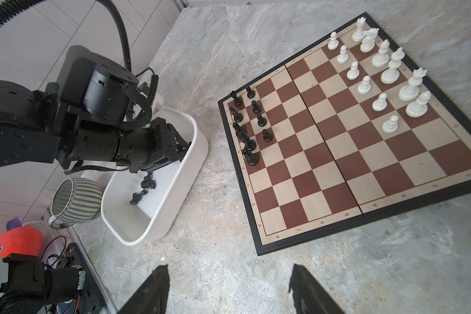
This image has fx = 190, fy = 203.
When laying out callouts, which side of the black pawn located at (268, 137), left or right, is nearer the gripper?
left
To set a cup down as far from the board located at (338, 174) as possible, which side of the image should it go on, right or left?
left
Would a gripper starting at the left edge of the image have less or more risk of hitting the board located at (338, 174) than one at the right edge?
less
